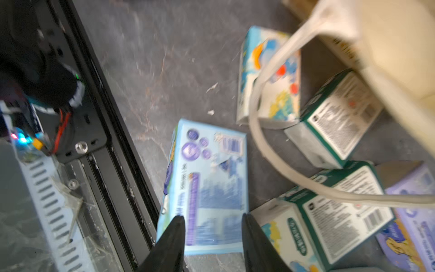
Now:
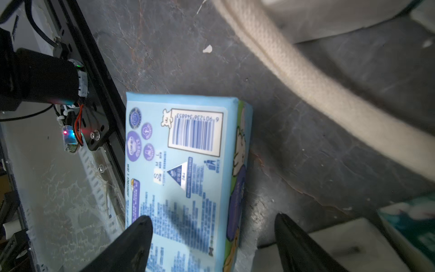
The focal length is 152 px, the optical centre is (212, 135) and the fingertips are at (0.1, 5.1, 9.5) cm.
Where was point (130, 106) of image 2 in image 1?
[187, 127]
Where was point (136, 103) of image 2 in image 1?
[192, 126]
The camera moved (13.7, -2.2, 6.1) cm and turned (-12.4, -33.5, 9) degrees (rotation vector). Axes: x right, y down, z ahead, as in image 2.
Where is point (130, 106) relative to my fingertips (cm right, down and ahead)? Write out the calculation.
Same point in image 1: (187, 127)
Lens distortion: small
With the camera's turn undone = (187, 127) rotated by (12.4, 33.5, -9) degrees = (277, 87)
Shift in x = 277 − 130 = 147 px
Pixels from centre = 277 − 212 = 65 px
Depth = (focal length × move right − pixels from centre × move ahead) / shift = (152 × 13.7 − 65 × 6.1) / 147 = (2082.4 − 396.5) / 147 = 1685.9 / 147 = 11.5 cm
Right of the camera ≈ -6.3 cm
Down from the camera ≈ -2.0 cm
Offset = (right, down, depth) − fingertips = (-6.3, -2.0, 11.5) − (0.1, 5.1, 9.5) = (-6.4, -7.1, 2.0) cm
Is that point where the fingertips would close? no
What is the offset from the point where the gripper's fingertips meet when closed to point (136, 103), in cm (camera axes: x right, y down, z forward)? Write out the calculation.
Same point in image 1: (192, 126)
Lens distortion: small
With the camera's turn undone = (192, 126) rotated by (12.4, 33.5, -9) degrees = (283, 84)
Shift in x = 283 − 136 = 147 px
Pixels from centre = 283 − 212 = 71 px
Depth = (focal length × move right − pixels from centre × move ahead) / shift = (152 × 13.7 − 71 × 6.1) / 147 = (2082.4 − 433.1) / 147 = 1649.3 / 147 = 11.2 cm
Right of the camera ≈ -5.7 cm
Down from the camera ≈ -2.2 cm
Offset = (right, down, depth) − fingertips = (-5.7, -2.2, 11.2) − (0.1, 5.1, 9.5) = (-5.8, -7.3, 1.7) cm
Is that point where the fingertips would close? no
